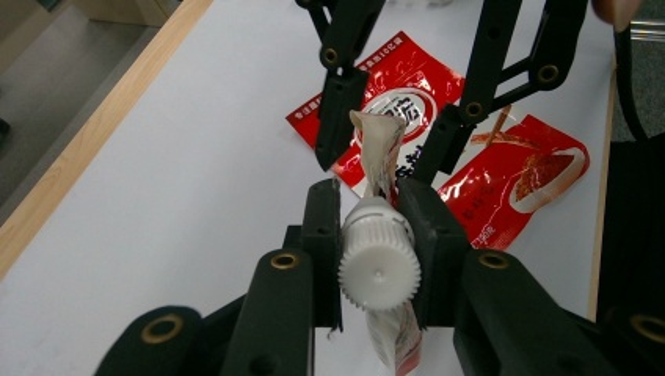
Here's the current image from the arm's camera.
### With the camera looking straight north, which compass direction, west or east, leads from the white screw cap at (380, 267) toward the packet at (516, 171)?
east

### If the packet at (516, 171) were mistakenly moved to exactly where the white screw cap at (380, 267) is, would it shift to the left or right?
left

